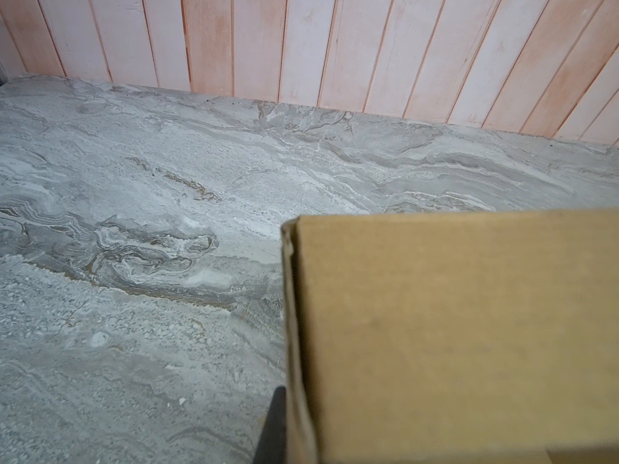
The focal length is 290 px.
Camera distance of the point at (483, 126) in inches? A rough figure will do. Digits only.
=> 21
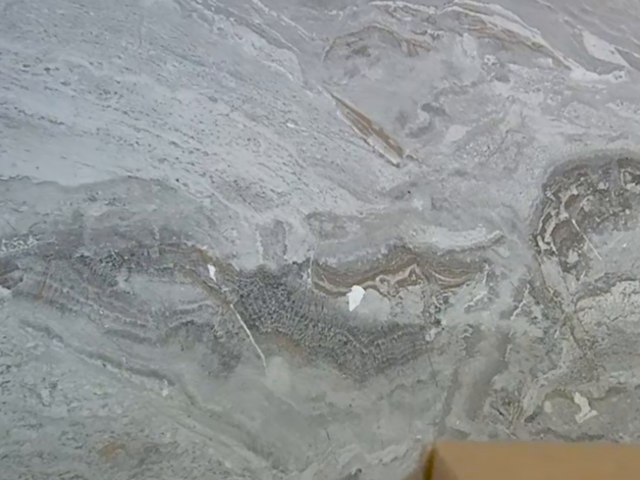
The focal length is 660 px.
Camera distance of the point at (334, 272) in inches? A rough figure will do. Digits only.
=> 12
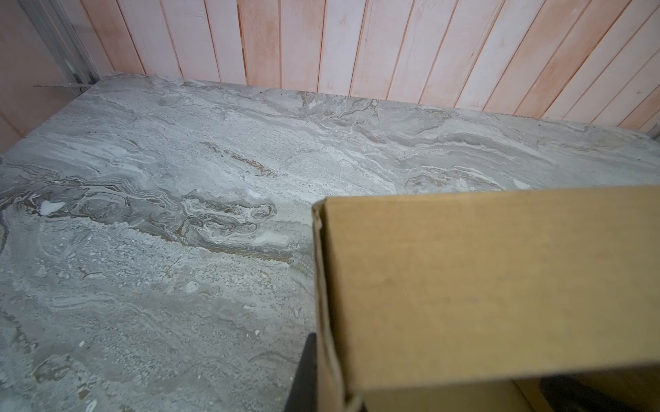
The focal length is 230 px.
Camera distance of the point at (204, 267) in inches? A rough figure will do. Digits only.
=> 9
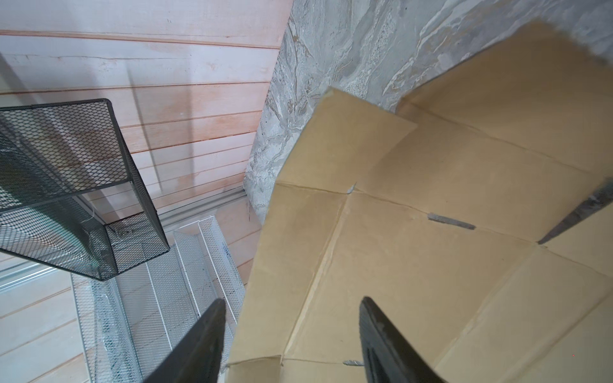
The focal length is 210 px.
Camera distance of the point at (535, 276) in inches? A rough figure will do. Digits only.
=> 7
